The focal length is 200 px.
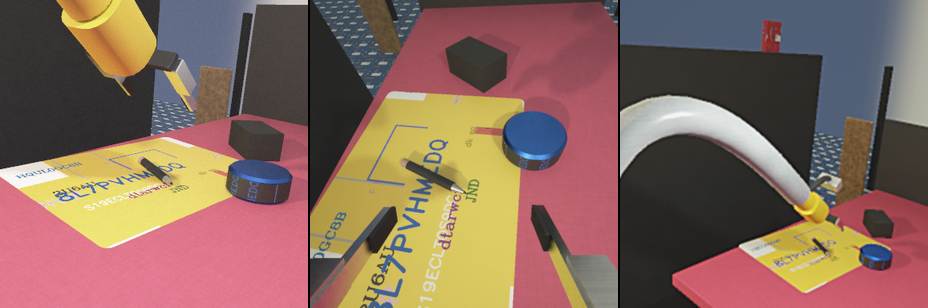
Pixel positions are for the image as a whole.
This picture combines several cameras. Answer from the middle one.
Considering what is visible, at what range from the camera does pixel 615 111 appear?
0.999 ft

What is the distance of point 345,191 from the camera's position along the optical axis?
0.935 ft

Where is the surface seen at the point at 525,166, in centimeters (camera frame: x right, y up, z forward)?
(8.2, -1.7, 25.7)

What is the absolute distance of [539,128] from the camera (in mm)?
260

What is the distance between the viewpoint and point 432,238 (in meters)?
0.233

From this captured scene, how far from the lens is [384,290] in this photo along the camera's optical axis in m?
0.211

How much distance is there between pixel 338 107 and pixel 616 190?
0.882 meters

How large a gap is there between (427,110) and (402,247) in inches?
8.69

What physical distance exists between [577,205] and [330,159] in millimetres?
805

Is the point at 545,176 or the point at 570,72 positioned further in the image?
the point at 570,72

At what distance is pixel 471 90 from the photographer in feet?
1.232

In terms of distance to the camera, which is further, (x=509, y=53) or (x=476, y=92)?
(x=509, y=53)

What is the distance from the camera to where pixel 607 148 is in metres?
0.268

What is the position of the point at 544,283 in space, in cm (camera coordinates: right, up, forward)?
(8.1, -12.9, 19.3)

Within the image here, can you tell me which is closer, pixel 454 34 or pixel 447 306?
pixel 447 306

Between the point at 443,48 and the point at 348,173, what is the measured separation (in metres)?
0.346

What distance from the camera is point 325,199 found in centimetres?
28.2
